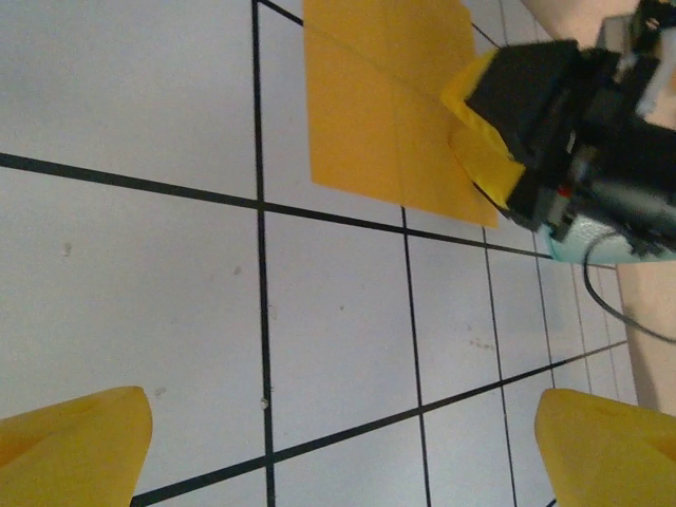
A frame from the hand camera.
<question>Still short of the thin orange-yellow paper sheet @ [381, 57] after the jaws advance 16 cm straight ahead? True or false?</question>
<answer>True.</answer>
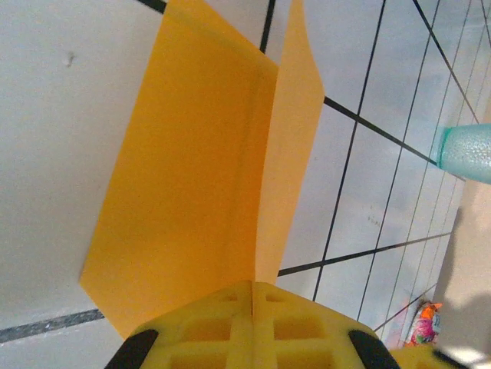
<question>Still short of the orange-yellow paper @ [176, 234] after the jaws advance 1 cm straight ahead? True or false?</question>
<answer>True.</answer>
